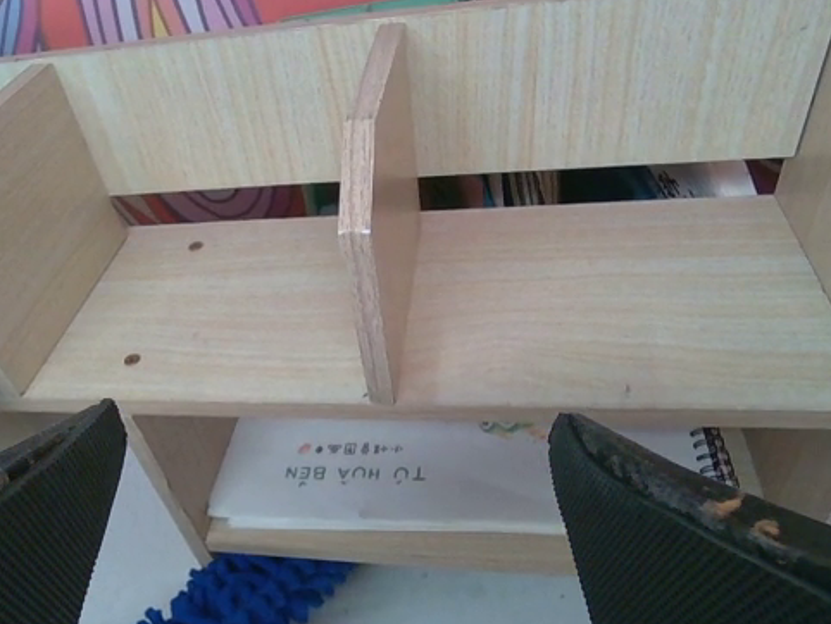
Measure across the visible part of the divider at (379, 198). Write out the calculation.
Physical span ≈ 16.7 cm
Edges: (379, 26), (379, 402)
Apparent span = 402 − 26 = 376 px
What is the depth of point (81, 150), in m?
0.380
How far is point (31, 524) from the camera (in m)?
0.105
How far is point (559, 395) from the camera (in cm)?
27.6
